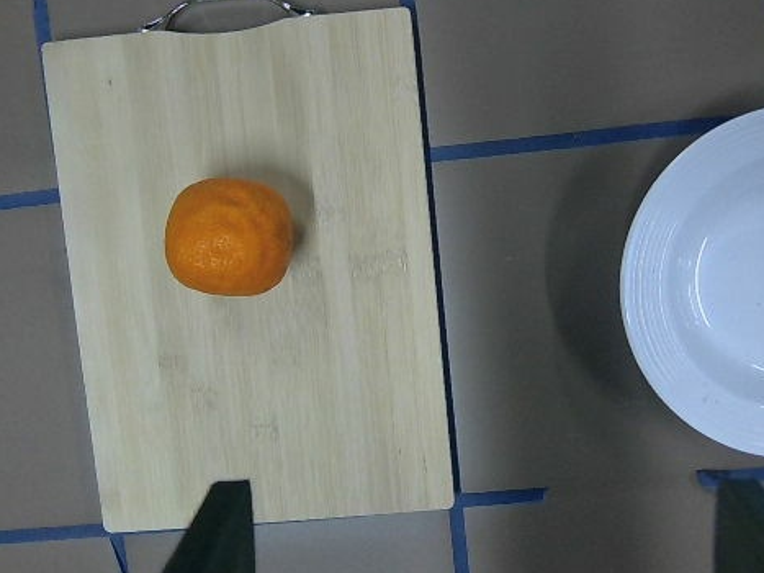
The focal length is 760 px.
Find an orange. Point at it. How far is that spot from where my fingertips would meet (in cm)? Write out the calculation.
Where the fingertips would meet: pixel (476, 498), depth ≈ 16.0 cm
Orange: pixel (229, 225), depth ≈ 43.5 cm
Ahead = object depth − fingertip depth = 43.5 − 16.0 = 27.5 cm
Right of the fingertips ≈ -12.2 cm
Down from the fingertips ≈ -5.7 cm
Total distance = √(ahead² + right² + down²) = √(27.5² + (-12.2)² + (-5.7)²) = 30.6 cm
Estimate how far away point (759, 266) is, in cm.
49.6
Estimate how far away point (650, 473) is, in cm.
51.7
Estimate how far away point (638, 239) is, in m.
0.467
